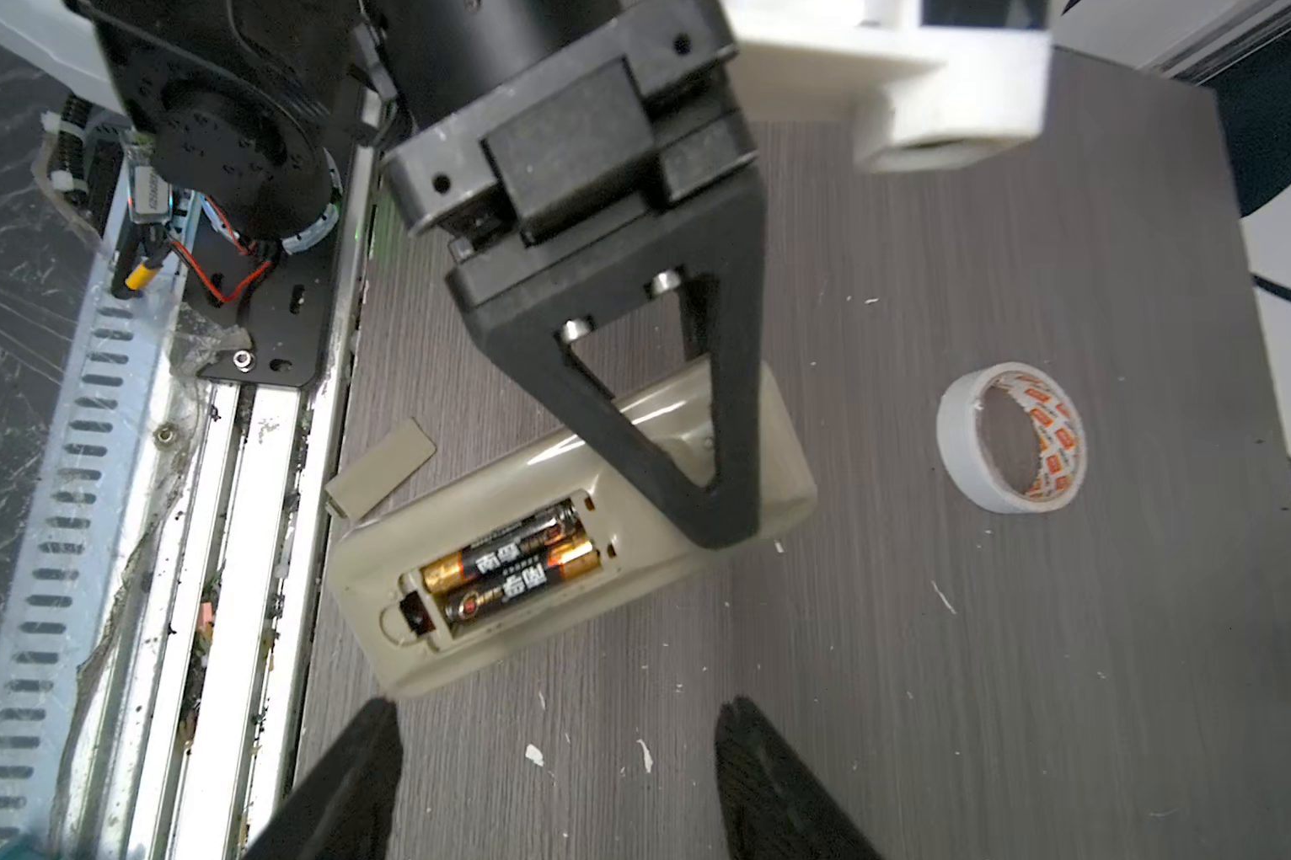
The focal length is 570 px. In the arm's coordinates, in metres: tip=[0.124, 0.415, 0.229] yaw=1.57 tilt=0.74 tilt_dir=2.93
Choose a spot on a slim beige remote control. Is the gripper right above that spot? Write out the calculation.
Slim beige remote control: pixel (368, 592)
Spot straight below the gripper: (509, 660)
Offset right in the image ≈ -0.039 m
Offset up in the image ≈ 0.018 m
Image right, in the arm's axes = (cos(yaw), sin(yaw)) = (cos(1.57), sin(1.57)) = (0.001, 1.000)
Image up, in the arm's axes = (-sin(yaw), cos(yaw)) = (-1.000, 0.001)
Move = offset right × image right + offset up × image up = -0.039 × (0.001, 1.000) + 0.018 × (-1.000, 0.001) = (-0.018, -0.039) m
Target = tip + move = (0.124, 0.415) + (-0.018, -0.039) = (0.106, 0.376) m
Distance to move = √((-0.018)² + (-0.039)²) = 0.043 m
Lined up (within 0.02 m)? 0.043 ≥ 0.02, so no
